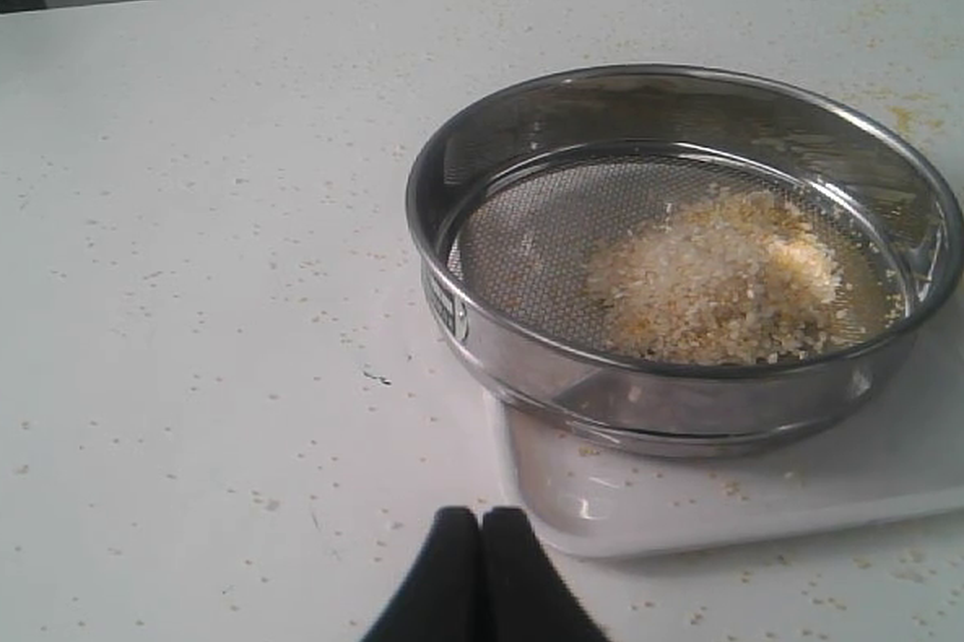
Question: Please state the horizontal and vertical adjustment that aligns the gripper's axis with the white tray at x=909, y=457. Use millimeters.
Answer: Right by 153 mm, down by 62 mm

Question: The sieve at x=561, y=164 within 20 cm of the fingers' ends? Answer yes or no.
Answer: No

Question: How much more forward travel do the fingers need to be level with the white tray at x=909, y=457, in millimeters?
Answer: About 152 mm

